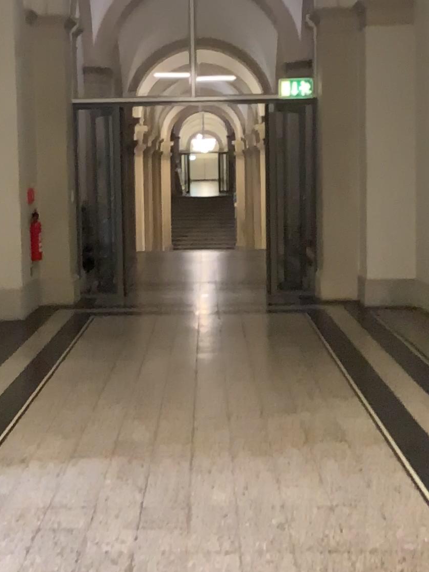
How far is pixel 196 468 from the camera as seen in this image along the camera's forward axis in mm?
4008

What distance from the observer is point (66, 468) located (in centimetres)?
399

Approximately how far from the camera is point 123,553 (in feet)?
10.4

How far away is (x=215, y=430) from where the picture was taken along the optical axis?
14.9 feet

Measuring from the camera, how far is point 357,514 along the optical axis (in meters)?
3.48

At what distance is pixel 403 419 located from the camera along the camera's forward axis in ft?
15.3
